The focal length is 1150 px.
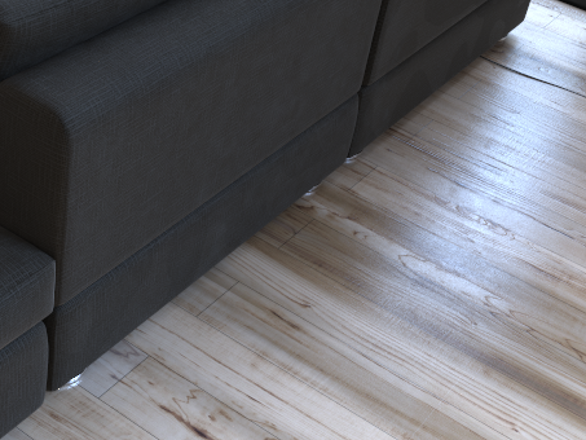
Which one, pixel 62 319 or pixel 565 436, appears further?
pixel 565 436

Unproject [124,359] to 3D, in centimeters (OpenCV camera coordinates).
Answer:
(-30, 25, 204)

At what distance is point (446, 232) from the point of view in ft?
8.20

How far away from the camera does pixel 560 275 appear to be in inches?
96.5

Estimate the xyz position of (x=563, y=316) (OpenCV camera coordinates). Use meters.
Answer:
(0.53, 0.19, 2.35)

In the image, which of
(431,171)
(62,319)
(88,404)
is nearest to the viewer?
(62,319)

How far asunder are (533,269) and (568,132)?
60cm

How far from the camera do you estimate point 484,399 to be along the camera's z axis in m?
2.12

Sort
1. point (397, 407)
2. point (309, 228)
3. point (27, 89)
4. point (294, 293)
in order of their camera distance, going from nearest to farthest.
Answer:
point (27, 89), point (397, 407), point (294, 293), point (309, 228)

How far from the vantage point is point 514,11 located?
316 centimetres

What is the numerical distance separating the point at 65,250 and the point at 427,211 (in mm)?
1050

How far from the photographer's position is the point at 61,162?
161 cm

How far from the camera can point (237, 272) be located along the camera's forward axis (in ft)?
7.47

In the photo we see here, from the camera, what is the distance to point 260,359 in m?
2.10

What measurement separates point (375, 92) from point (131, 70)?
0.94m

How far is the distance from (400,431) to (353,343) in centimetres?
22

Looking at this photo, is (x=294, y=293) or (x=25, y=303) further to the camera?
(x=294, y=293)

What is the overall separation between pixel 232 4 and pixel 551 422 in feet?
3.05

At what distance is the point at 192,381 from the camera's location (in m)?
2.02

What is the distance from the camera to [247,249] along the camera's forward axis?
2339mm

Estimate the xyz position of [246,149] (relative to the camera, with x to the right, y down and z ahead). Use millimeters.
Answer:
(-86, -129, 2103)

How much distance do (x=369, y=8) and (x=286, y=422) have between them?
2.76 ft

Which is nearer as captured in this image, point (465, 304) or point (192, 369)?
point (192, 369)
